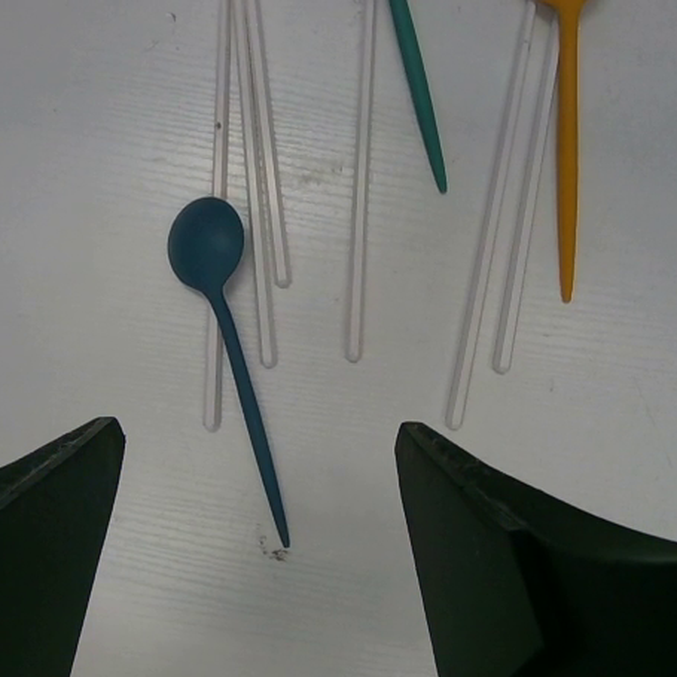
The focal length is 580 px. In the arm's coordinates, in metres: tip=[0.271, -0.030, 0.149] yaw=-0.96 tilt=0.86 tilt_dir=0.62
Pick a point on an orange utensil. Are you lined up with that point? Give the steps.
Orange utensil: at (569, 55)
Going straight down, the gripper lands at: (274, 394)
Offset right in the image ≈ 0.135 m
Offset up in the image ≈ 0.157 m
Image right, in the arm's axes = (cos(yaw), sin(yaw)) = (cos(-0.96), sin(-0.96)) = (0.574, -0.819)
Image up, in the arm's axes = (-sin(yaw), cos(yaw)) = (0.819, 0.574)
Move = offset right * image right + offset up * image up = 0.135 * (0.574, -0.819) + 0.157 * (0.819, 0.574) = (0.206, -0.020) m
Target = tip + move = (0.271, -0.030) + (0.206, -0.020) = (0.477, -0.050) m
Distance to move = sqrt(0.206^2 + (-0.020)^2) = 0.207 m
Lined up (within 0.02 m)? 0.207 >= 0.02, so no
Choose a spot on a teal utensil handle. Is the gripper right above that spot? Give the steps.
Teal utensil handle: at (234, 350)
Going straight down, the gripper lands at: (274, 394)
Offset right in the image ≈ -0.019 m
Offset up in the image ≈ 0.021 m
Image right, in the arm's axes = (cos(yaw), sin(yaw)) = (cos(-0.96), sin(-0.96)) = (0.574, -0.819)
Image up, in the arm's axes = (-sin(yaw), cos(yaw)) = (0.819, 0.574)
Move = offset right * image right + offset up * image up = -0.019 * (0.574, -0.819) + 0.021 * (0.819, 0.574) = (0.006, 0.028) m
Target = tip + move = (0.271, -0.030) + (0.006, 0.028) = (0.277, -0.002) m
Distance to move = sqrt(0.006^2 + 0.028^2) = 0.029 m
Lined up (within 0.02 m)? 0.029 >= 0.02, so no
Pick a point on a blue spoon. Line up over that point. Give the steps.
Blue spoon: at (204, 246)
Going straight down, the gripper lands at: (274, 394)
Offset right in the image ≈ -0.031 m
Offset up in the image ≈ 0.068 m
Image right, in the arm's axes = (cos(yaw), sin(yaw)) = (cos(-0.96), sin(-0.96)) = (0.574, -0.819)
Image up, in the arm's axes = (-sin(yaw), cos(yaw)) = (0.819, 0.574)
Move = offset right * image right + offset up * image up = -0.031 * (0.574, -0.819) + 0.068 * (0.819, 0.574) = (0.038, 0.064) m
Target = tip + move = (0.271, -0.030) + (0.038, 0.064) = (0.309, 0.034) m
Distance to move = sqrt(0.038^2 + 0.064^2) = 0.074 m
Lined up before moving (within 0.02 m)? 0.074 >= 0.02, so no
